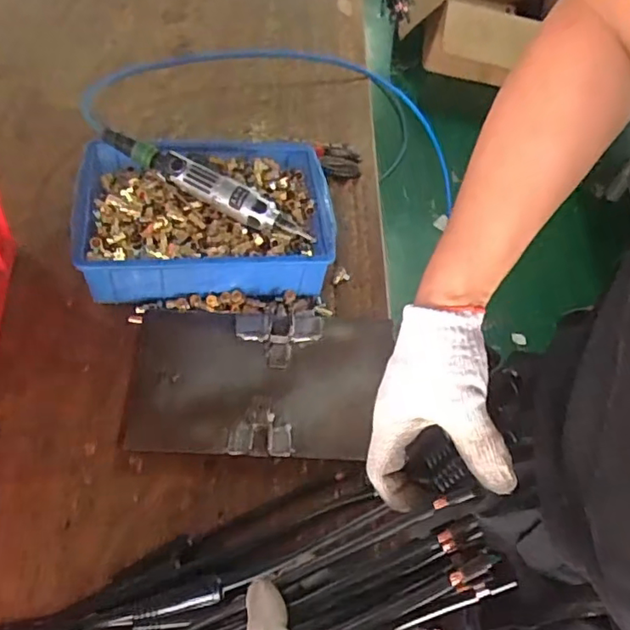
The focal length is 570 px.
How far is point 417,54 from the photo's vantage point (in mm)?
2368

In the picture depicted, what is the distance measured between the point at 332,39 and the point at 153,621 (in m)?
1.000

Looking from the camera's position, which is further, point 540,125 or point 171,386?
point 171,386

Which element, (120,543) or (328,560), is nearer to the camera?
(328,560)

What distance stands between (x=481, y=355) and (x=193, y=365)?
34.8cm

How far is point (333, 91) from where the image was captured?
0.999m

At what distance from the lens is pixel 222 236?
0.682 meters

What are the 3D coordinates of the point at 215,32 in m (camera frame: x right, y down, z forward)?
(-0.184, -0.520, 1.056)

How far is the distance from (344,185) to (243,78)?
0.280 meters

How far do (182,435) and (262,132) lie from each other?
52.2cm

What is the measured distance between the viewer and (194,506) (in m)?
0.571

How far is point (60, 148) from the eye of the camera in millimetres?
850

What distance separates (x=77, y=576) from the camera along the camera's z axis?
1.719ft

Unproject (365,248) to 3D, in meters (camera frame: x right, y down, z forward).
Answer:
(0.070, -0.093, 0.798)

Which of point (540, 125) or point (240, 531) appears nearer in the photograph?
point (540, 125)

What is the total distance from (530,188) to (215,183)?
390 mm

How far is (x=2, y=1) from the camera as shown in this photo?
3.408 ft

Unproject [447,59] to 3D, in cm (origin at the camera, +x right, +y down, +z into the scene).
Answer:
(51.2, -99.3, 222.5)

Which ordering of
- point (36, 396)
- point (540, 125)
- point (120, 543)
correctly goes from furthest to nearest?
point (36, 396)
point (120, 543)
point (540, 125)

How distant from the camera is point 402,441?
0.413 metres

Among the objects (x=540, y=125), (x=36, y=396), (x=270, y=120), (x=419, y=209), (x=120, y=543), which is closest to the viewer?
(x=540, y=125)

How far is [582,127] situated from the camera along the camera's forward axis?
395 millimetres

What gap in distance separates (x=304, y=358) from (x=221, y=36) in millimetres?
697
